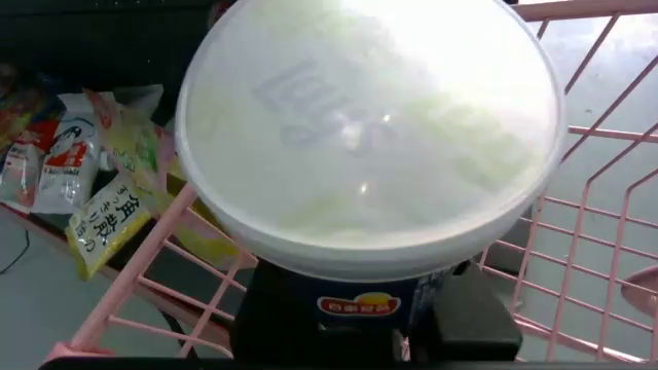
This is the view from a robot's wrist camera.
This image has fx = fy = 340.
Measured from the camera, the farther of the point at column 28, row 257 and the point at column 112, row 20 is the point at column 28, row 257.
Looking at the point at column 73, row 292 and the point at column 210, row 285, the camera sits closer to the point at column 210, row 285.
Looking through the camera, the point at column 185, row 39 is about 18 in away.
Relative to the camera, the point at column 178, row 53 sits at a depth of 19 in.
The point at column 111, row 236 sits 18 in from the camera.
